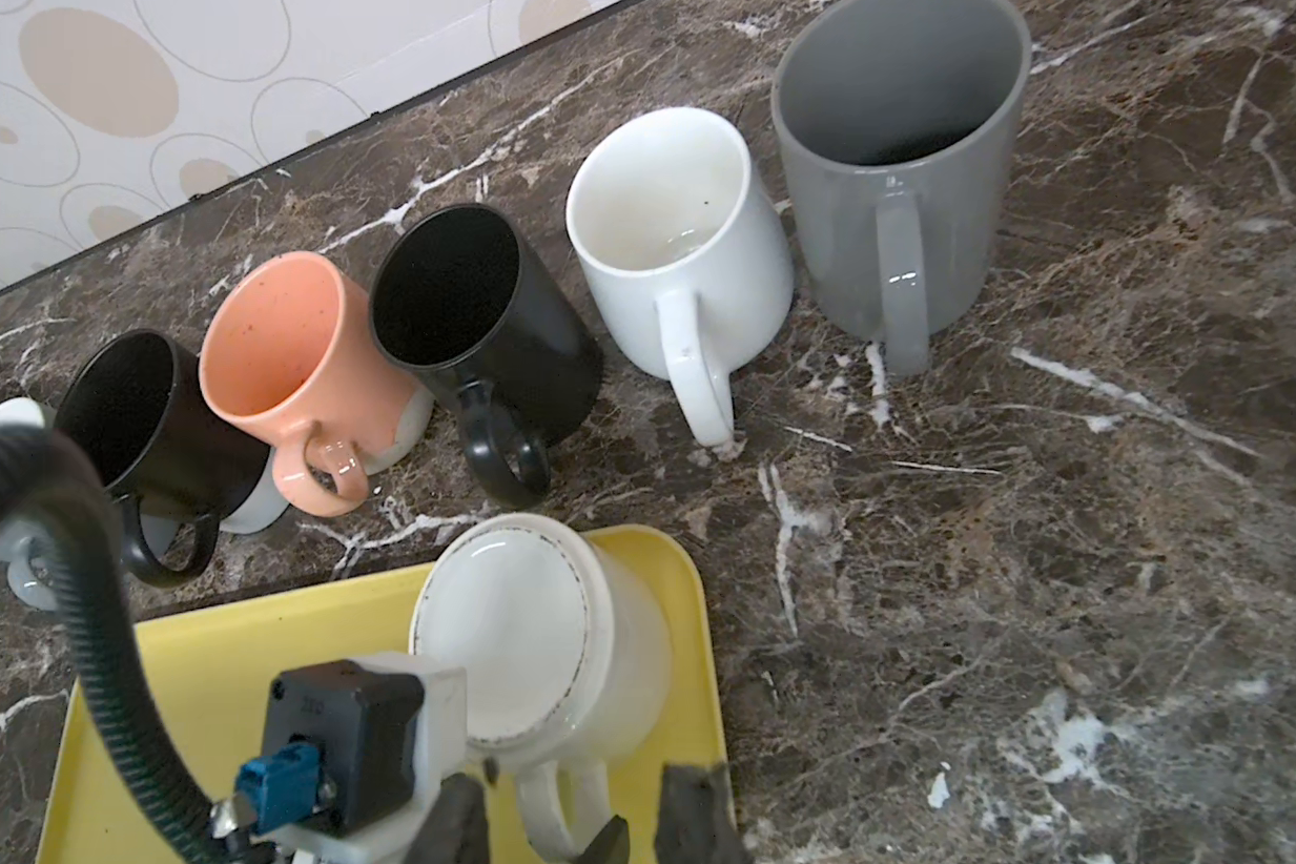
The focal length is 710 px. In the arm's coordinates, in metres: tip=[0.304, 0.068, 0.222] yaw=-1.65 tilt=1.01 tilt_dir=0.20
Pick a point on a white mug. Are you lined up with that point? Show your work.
White mug: pixel (529, 610)
Going straight down, the gripper lands at: (790, 799)
Gap right in the image: about -0.070 m
Gap up in the image: about 0.055 m
Image right, in the arm's axes = (cos(yaw), sin(yaw)) = (cos(-1.65), sin(-1.65)) = (-0.079, -0.997)
Image up, in the arm's axes = (-sin(yaw), cos(yaw)) = (0.997, -0.079)
Move = gap right * image right + gap up * image up = -0.070 * (-0.079, -0.997) + 0.055 * (0.997, -0.079) = (0.060, 0.065) m
Goal = tip + move = (0.304, 0.068) + (0.060, 0.065) = (0.364, 0.133) m
Length of the move = sqrt(0.060^2 + 0.065^2) = 0.088 m
Lined up (within 0.02 m)? 0.088 >= 0.02, so no
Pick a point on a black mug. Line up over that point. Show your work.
Black mug: pixel (536, 361)
Going straight down, the gripper lands at: (790, 799)
Gap right in the image: about -0.078 m
Gap up in the image: about 0.162 m
Image right, in the arm's axes = (cos(yaw), sin(yaw)) = (cos(-1.65), sin(-1.65)) = (-0.079, -0.997)
Image up, in the arm's axes = (-sin(yaw), cos(yaw)) = (0.997, -0.079)
Move = gap right * image right + gap up * image up = -0.078 * (-0.079, -0.997) + 0.162 * (0.997, -0.079) = (0.168, 0.065) m
Goal = tip + move = (0.304, 0.068) + (0.168, 0.065) = (0.472, 0.133) m
Length of the move = sqrt(0.168^2 + 0.065^2) = 0.180 m
Lined up before moving (within 0.02 m)? 0.180 >= 0.02, so no
